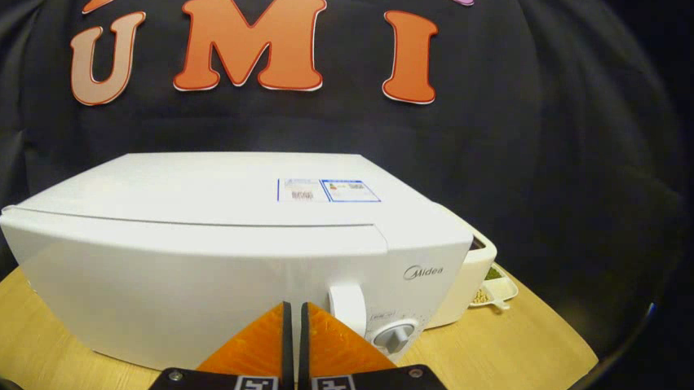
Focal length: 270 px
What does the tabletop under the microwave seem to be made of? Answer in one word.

Wood

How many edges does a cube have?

A cube has 12 edges.

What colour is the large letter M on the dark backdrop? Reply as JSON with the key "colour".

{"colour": "orange"}

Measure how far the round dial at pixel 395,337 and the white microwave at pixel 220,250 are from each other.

~0.161 m

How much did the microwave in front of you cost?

I can't tell its price from the photo.

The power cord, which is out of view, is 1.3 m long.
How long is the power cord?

1.3 m

